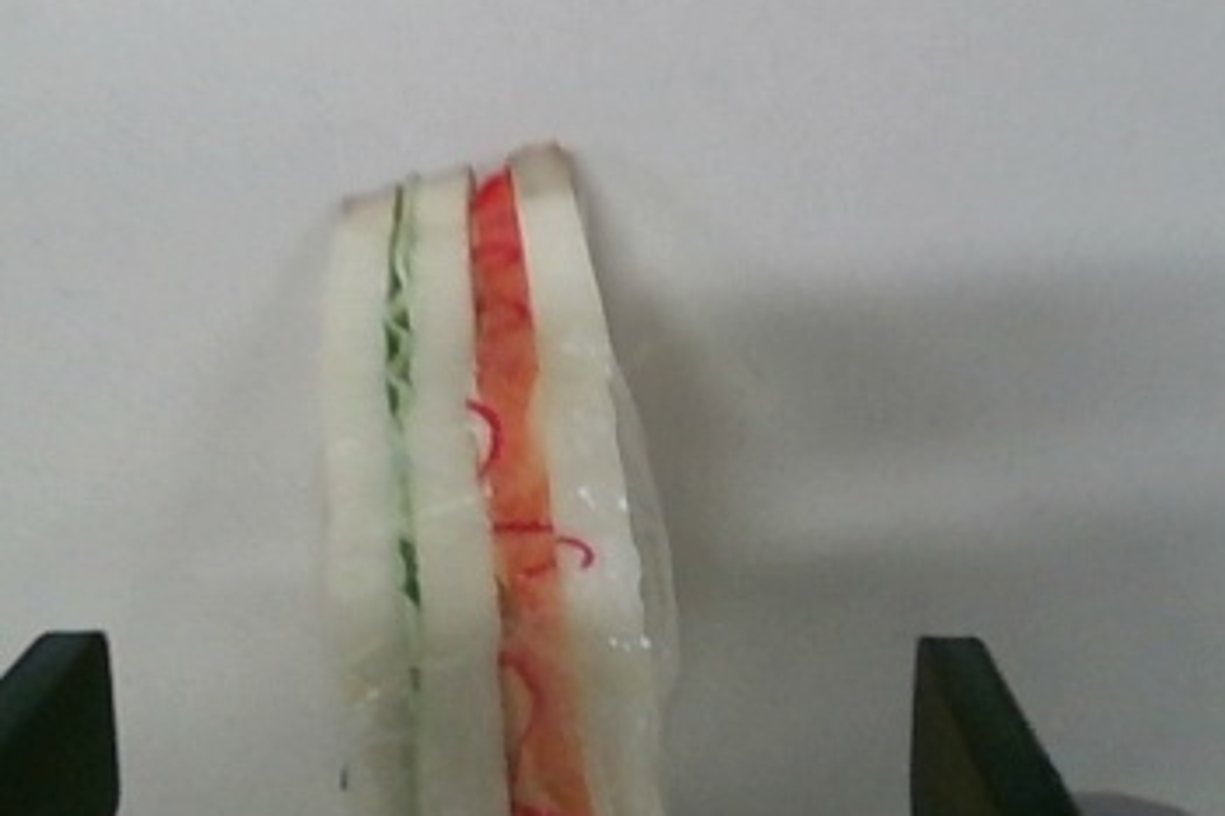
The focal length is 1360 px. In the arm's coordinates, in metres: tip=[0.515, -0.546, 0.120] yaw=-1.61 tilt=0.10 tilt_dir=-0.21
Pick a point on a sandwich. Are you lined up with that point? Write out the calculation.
Sandwich: pixel (481, 572)
Where the gripper would land: (542, 527)
Offset right in the picture ≈ -0.010 m
Offset up in the picture ≈ -0.006 m
Picture right, in the arm's axes = (cos(yaw), sin(yaw)) = (cos(-1.61), sin(-1.61)) = (-0.039, -0.999)
Picture up, in the arm's axes = (-sin(yaw), cos(yaw)) = (0.999, -0.039)
Move = offset right * picture right + offset up * picture up = -0.010 * (-0.039, -0.999) + (-0.006) * (0.999, -0.039) = (-0.006, 0.010) m
Target = tip + move = (0.515, -0.546) + (-0.006, 0.010) = (0.509, -0.536) m
Length of the move = sqrt((-0.006)^2 + 0.010^2) = 0.012 m
Lined up (within 0.02 m)? 0.012 < 0.02, so yes
